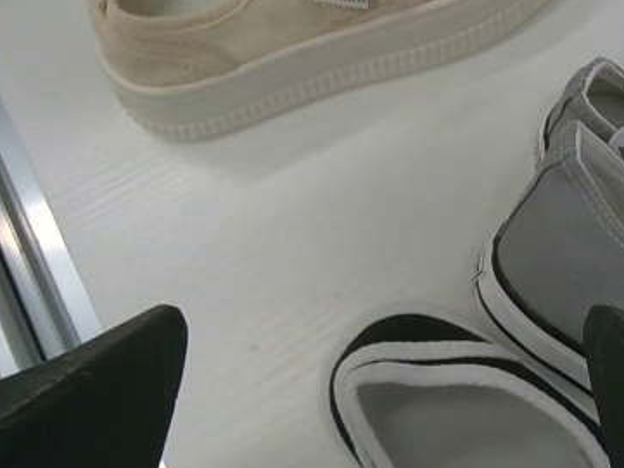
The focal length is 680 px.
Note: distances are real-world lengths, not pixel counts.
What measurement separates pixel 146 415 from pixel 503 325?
16.3 centimetres

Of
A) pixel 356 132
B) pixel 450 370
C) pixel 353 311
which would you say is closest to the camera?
pixel 450 370

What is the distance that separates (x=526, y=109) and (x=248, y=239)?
0.488 ft

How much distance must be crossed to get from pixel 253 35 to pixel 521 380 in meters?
0.177

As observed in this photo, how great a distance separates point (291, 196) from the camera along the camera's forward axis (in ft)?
1.083

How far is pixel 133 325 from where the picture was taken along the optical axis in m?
0.133

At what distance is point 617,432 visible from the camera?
0.123m

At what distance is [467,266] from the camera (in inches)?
12.06

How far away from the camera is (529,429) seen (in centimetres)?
27.7

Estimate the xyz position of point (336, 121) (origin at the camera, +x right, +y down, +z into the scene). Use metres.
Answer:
(0.012, -0.055, 0.336)

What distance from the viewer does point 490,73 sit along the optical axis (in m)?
0.329

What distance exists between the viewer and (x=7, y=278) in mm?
347

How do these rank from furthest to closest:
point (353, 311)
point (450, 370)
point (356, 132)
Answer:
point (356, 132)
point (353, 311)
point (450, 370)

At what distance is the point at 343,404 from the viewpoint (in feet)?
0.729

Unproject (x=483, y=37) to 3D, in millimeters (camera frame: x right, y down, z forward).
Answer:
(84, -97, 325)

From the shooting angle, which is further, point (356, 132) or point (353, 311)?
point (356, 132)

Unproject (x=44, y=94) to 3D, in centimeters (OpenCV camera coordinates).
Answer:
(-13.7, -7.2, 36.8)

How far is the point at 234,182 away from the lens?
13.27 inches

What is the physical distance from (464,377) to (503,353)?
2.8 cm

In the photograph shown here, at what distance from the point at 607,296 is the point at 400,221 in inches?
4.45

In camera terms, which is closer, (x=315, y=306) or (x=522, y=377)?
(x=522, y=377)

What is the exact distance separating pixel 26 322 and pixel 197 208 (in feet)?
0.318

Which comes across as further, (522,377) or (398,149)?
(398,149)
